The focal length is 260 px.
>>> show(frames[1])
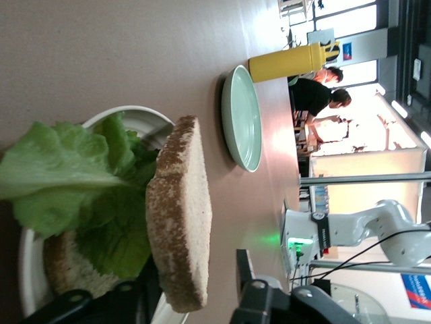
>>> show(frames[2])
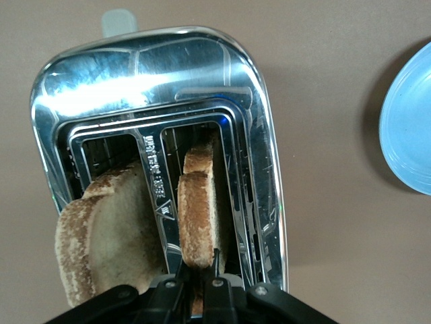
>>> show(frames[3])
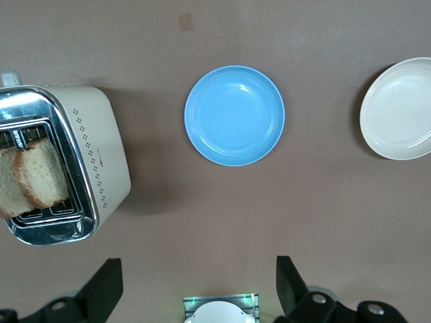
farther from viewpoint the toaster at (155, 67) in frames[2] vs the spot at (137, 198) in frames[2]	spot at (137, 198) in frames[2]
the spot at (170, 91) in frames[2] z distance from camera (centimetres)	15
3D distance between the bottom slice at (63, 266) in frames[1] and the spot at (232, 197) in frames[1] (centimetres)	34
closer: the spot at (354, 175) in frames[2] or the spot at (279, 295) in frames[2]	spot at (279, 295) in frames[2]
